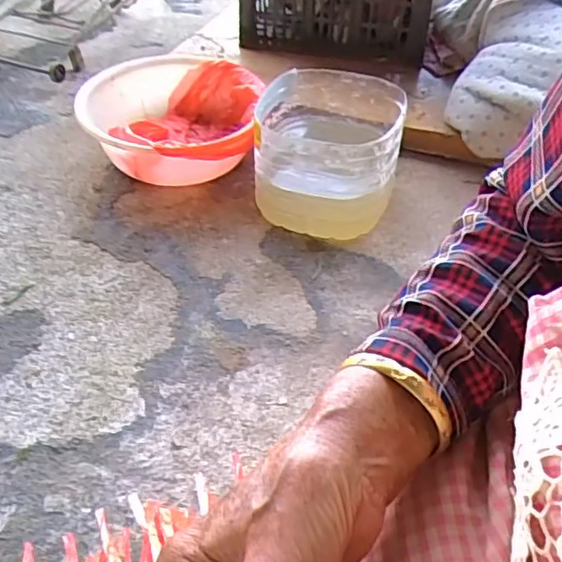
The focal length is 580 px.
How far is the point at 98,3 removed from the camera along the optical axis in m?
1.63

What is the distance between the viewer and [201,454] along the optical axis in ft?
2.46

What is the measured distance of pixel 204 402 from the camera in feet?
2.63

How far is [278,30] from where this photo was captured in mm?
1373

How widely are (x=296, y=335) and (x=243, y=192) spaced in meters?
0.35

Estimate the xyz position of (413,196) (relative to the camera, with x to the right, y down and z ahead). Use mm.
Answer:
(257, -164, 1128)

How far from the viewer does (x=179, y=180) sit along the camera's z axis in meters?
1.09

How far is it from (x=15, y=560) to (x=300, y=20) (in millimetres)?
1188

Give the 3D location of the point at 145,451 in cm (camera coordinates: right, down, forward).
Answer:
(-17.4, 21.9, 74.5)

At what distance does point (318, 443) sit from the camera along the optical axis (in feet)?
0.78

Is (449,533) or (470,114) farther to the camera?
(470,114)

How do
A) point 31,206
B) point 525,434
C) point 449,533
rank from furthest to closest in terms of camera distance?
point 31,206 → point 449,533 → point 525,434

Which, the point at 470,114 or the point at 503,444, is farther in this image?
the point at 470,114

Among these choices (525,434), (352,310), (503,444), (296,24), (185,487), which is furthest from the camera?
(296,24)

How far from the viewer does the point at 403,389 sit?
0.27 m

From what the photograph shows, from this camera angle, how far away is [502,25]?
1150 millimetres

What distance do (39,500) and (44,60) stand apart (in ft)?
3.97

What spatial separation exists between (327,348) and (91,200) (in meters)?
0.55

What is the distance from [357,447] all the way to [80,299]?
77.2 centimetres

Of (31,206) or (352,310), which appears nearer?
(352,310)

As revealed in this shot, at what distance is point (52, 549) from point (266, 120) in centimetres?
73.3

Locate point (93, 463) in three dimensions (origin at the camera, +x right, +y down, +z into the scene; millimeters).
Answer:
(-237, 230, 734)

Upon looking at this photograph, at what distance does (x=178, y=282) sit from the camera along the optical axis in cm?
95.1
